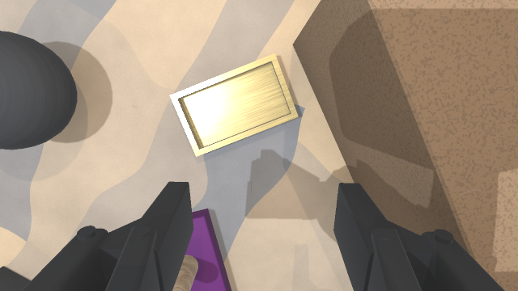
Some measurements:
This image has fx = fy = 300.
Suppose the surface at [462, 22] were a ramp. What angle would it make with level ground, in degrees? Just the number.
0
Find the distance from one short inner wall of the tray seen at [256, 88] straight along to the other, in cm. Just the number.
6.6
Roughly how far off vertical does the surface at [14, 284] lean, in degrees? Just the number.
0
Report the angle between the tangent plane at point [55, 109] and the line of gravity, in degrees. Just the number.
13
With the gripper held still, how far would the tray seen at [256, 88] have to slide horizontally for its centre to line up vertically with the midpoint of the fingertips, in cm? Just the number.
4.1
